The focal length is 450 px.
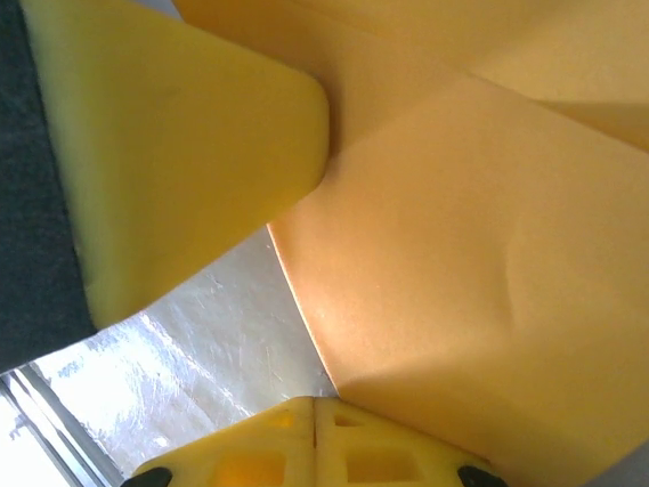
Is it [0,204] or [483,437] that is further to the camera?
[483,437]

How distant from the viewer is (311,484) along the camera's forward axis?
2.35 inches

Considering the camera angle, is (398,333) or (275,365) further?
(275,365)

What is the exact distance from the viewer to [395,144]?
0.06 m

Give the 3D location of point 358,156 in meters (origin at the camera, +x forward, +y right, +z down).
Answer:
(0.067, 0.005, -0.013)

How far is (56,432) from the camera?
0.23m

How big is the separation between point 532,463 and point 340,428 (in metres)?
0.03

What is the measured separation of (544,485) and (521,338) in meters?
0.02

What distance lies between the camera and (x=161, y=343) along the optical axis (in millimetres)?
126

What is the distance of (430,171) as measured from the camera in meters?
0.06

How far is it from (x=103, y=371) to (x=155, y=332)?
0.171ft

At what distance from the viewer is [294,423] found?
0.252 ft

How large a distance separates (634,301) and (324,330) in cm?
4.7

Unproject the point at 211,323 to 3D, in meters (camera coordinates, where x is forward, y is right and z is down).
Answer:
(0.106, -0.027, 0.019)

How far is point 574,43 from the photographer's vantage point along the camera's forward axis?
4.8 centimetres

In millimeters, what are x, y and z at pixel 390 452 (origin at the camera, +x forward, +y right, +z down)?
(70, 10, 33)

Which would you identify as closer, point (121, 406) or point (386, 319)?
point (386, 319)

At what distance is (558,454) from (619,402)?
12 mm

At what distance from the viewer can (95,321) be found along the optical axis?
4.7 centimetres

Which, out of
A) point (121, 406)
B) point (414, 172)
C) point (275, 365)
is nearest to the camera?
point (414, 172)

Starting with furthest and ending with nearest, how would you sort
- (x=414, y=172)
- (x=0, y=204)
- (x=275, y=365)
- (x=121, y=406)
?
1. (x=121, y=406)
2. (x=275, y=365)
3. (x=414, y=172)
4. (x=0, y=204)

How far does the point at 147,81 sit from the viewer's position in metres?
0.04

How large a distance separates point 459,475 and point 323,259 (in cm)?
3.8
